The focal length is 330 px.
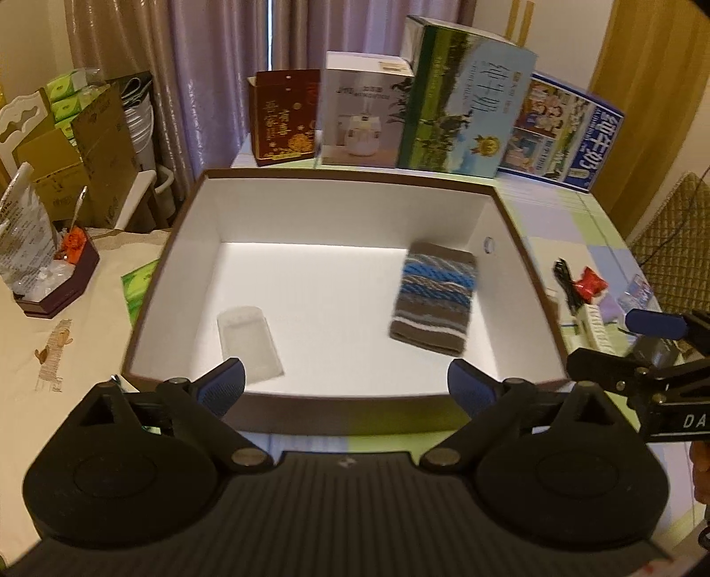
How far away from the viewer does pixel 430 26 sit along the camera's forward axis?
14.12 inches

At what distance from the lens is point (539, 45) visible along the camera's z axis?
64.8 centimetres

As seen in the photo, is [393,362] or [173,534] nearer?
[173,534]

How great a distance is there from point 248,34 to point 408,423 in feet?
4.631

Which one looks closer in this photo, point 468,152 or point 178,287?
point 178,287

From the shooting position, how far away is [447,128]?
0.503 m

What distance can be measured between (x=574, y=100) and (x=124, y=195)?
1.294 m

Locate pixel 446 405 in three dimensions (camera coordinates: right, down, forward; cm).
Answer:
(7.0, 8.7, 21.7)

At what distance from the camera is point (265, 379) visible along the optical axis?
314mm

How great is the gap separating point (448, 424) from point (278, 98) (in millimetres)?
493

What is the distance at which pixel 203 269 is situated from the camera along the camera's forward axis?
35.1 centimetres

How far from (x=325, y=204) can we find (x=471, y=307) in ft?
0.716

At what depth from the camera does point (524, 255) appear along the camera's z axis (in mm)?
299

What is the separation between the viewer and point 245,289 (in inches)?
14.89

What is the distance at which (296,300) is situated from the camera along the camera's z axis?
0.376 m

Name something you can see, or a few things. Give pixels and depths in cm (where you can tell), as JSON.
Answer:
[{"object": "striped knit pouch", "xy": [437, 298], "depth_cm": 36.8}, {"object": "small clear bag", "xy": [249, 346]}, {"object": "red packet", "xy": [588, 282], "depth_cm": 41.0}, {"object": "green tissue pack", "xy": [140, 289]}]

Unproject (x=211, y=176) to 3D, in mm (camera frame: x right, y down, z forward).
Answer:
(-152, -118, 334)

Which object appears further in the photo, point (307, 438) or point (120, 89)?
point (120, 89)
